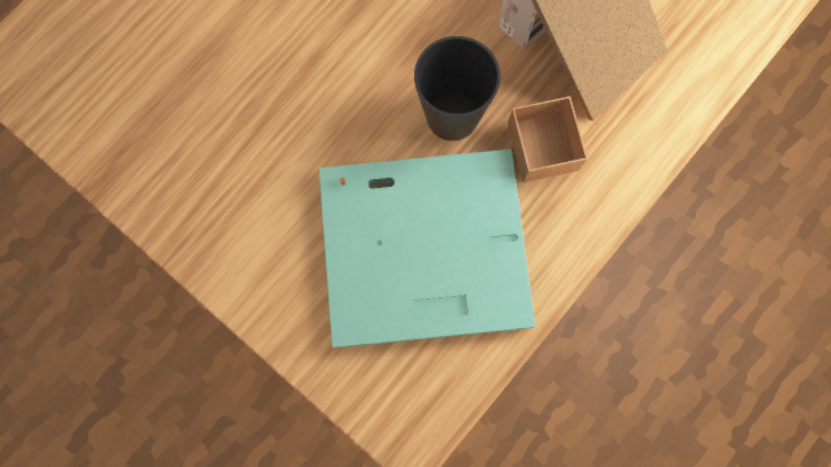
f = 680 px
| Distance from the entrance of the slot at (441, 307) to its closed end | 4 mm |
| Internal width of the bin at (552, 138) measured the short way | 59 mm |
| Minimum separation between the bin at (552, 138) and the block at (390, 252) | 7 mm |
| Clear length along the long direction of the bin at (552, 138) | 67 mm |
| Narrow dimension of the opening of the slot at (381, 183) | 10 mm |
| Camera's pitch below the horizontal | 79° |
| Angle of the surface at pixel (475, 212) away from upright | 90° |
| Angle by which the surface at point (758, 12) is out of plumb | 90° |
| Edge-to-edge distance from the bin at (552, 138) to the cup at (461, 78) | 27 mm |
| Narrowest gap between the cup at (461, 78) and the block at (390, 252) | 19 mm |
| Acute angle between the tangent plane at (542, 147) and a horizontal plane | 0° |
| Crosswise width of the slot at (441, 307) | 21 mm |
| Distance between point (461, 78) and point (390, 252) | 200 mm |
